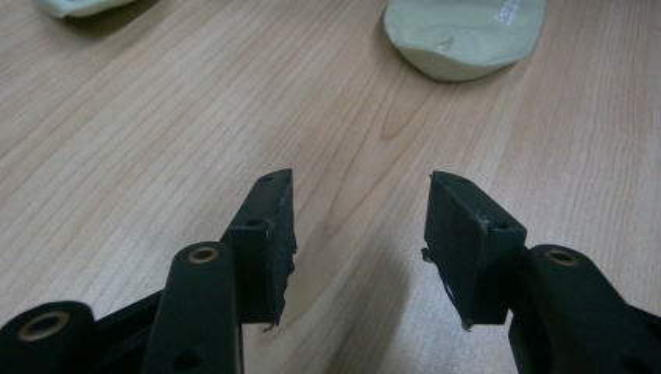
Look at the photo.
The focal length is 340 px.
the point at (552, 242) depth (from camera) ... 12.6 centimetres.
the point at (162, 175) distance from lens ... 12.8 centimetres.
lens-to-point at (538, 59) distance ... 17.4 centimetres.
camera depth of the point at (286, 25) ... 17.4 centimetres.
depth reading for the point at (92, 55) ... 15.6 centimetres.
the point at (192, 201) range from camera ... 12.4 centimetres.
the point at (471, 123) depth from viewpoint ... 15.1 centimetres.
